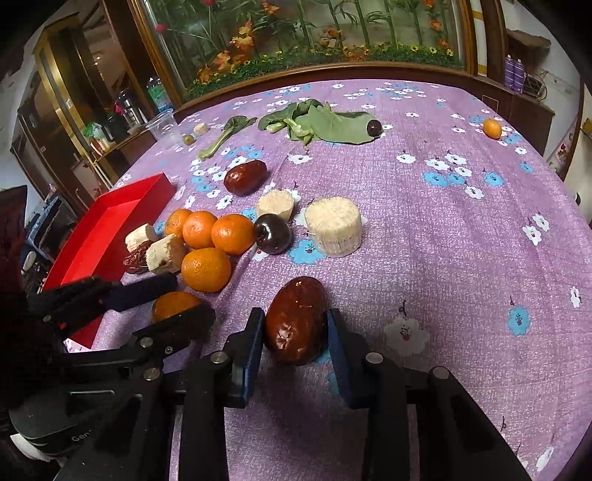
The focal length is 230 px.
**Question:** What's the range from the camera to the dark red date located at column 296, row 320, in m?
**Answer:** Close to 0.105 m.

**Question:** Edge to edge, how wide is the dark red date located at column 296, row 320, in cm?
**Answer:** Best guess: 3.1 cm.

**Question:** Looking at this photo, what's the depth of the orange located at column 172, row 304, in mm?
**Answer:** I'd say 131 mm.

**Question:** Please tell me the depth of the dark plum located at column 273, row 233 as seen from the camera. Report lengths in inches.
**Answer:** 6.1 in from the camera.

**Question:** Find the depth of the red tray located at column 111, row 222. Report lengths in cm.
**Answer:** Its depth is about 29.7 cm.

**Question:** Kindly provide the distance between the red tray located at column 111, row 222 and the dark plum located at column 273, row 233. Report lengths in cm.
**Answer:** That's roughly 33.3 cm.

